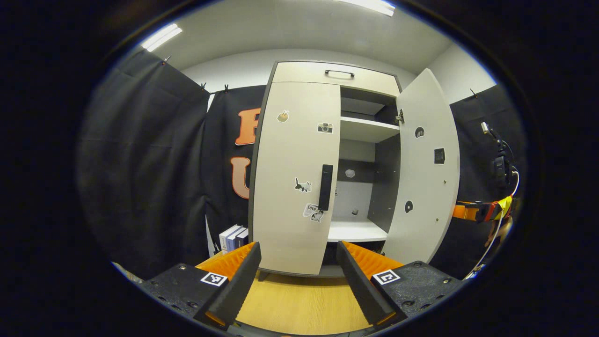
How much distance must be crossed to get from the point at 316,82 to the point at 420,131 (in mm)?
399

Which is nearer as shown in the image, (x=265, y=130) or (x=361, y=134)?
(x=265, y=130)

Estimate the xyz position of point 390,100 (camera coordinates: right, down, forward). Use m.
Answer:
(0.378, -0.326, 0.461)

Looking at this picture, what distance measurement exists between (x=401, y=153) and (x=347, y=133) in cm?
23.8

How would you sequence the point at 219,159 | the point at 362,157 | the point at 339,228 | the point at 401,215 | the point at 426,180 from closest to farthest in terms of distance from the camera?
the point at 426,180 → the point at 401,215 → the point at 339,228 → the point at 362,157 → the point at 219,159

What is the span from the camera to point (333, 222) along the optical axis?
651 millimetres

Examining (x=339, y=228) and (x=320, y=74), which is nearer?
(x=320, y=74)

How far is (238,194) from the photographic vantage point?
38.36 inches

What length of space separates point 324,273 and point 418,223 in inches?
15.72

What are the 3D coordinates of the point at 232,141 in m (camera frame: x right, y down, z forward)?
(-0.465, -0.240, 0.977)

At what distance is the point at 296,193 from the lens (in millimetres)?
446

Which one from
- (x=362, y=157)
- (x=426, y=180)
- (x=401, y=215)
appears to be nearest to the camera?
(x=426, y=180)

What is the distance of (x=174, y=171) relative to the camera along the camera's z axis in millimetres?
719

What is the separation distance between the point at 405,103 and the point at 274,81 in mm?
490

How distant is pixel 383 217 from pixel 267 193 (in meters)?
0.482

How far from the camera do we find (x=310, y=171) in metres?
0.442

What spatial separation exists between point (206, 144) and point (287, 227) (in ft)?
3.124

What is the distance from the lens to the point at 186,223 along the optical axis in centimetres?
78.6

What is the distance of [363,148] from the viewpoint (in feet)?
2.292

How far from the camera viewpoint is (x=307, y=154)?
1.456ft

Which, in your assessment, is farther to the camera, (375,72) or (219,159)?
(219,159)

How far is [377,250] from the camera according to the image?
0.476m

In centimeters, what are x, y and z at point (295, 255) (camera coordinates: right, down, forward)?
(-0.8, 33.2, 44.5)
